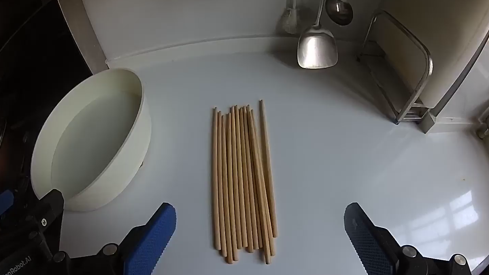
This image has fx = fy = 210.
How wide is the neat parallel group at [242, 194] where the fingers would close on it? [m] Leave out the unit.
0.086
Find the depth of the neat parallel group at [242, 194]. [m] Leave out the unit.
0.287
